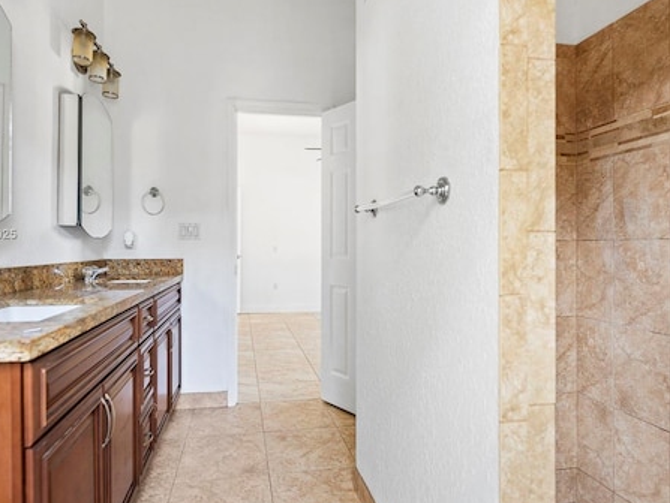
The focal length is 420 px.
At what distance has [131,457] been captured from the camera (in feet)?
5.18

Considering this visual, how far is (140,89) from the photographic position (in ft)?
8.78

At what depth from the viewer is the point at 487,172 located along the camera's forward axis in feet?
2.97

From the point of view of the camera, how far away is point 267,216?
6.24 meters

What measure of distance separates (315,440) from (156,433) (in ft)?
2.77

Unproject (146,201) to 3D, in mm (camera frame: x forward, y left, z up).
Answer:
(2689, 1271, 337)

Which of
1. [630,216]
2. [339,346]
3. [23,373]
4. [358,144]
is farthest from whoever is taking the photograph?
[339,346]

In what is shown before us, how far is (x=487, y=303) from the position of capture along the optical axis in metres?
0.92

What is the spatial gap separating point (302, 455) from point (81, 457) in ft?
4.31

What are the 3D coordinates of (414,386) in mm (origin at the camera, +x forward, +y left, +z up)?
(1301, -234, -408)

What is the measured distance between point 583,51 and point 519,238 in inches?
50.9

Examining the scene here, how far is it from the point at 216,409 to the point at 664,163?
8.69 ft

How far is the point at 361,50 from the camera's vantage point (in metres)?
1.79

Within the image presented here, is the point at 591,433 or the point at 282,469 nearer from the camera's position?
the point at 591,433

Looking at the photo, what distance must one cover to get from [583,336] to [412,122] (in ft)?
3.77

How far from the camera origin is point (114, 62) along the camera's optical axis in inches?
104

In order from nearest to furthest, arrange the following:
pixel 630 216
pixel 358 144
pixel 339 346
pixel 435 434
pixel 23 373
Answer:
pixel 23 373 → pixel 435 434 → pixel 630 216 → pixel 358 144 → pixel 339 346

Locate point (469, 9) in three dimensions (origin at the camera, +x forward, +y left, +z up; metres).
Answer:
(0.96, -0.31, 0.56)

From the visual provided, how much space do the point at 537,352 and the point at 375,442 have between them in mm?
962

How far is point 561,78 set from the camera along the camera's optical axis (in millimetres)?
1738

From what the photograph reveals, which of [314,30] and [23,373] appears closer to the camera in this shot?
[23,373]

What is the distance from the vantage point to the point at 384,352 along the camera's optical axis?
5.15 feet

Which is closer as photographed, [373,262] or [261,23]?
[373,262]
